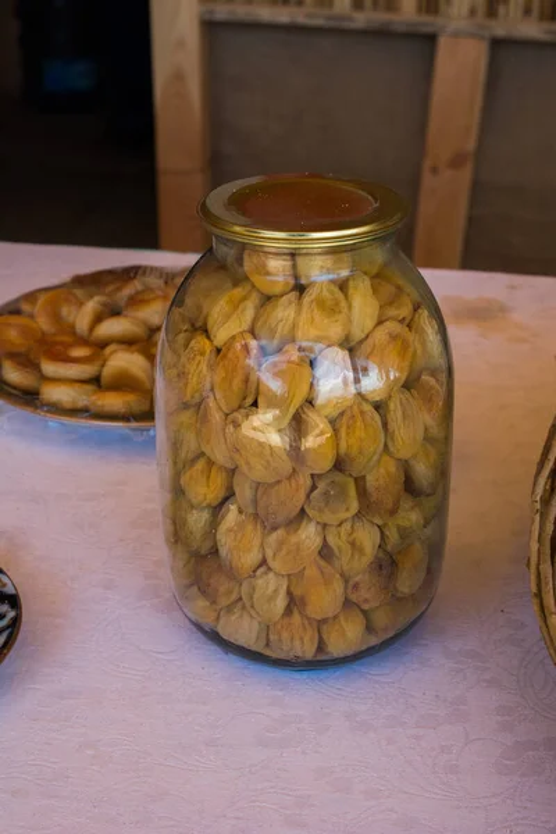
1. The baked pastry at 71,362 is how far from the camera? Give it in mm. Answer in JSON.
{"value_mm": 929}
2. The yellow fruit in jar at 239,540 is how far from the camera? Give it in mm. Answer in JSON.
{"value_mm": 697}
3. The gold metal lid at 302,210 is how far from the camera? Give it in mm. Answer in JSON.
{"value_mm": 685}
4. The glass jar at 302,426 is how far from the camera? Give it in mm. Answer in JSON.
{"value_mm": 674}
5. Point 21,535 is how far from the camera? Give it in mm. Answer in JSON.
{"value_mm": 833}
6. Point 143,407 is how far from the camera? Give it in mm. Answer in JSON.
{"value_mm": 902}
